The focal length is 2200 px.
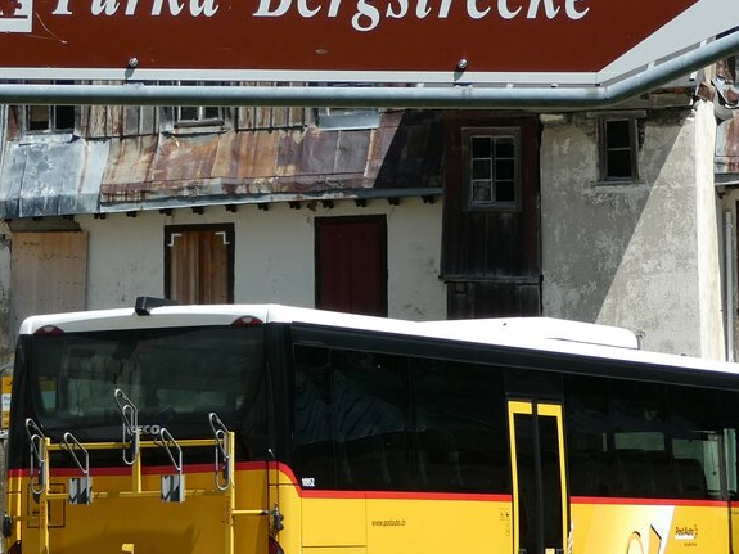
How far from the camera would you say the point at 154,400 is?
18375 millimetres

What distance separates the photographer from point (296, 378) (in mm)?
17915

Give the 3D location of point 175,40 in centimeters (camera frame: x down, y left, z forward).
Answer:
(-55, 45, 507)

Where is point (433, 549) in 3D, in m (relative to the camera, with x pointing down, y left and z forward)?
(2.36, -0.56, 19.07)

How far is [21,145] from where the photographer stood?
3599 cm

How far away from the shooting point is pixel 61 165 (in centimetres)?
3592

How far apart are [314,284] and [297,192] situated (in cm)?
154

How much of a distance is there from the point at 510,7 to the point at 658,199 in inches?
1092

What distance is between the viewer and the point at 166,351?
18.4m

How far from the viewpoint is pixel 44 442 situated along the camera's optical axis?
1871cm

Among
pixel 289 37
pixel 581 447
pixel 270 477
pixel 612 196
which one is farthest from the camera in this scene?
pixel 612 196

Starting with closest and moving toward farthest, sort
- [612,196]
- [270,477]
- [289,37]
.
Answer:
1. [289,37]
2. [270,477]
3. [612,196]

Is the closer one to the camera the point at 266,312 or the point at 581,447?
the point at 266,312

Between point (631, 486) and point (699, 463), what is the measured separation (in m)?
1.37

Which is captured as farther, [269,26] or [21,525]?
[21,525]

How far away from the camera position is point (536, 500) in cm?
2047

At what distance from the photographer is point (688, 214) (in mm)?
32321

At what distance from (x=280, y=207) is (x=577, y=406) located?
14563mm

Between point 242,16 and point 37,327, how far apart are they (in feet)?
47.1

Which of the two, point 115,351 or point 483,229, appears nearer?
point 115,351

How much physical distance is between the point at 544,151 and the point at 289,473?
16288 millimetres

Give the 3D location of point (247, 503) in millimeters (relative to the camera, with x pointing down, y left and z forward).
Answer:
(1831, 988, 17824)

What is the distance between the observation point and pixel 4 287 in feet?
117
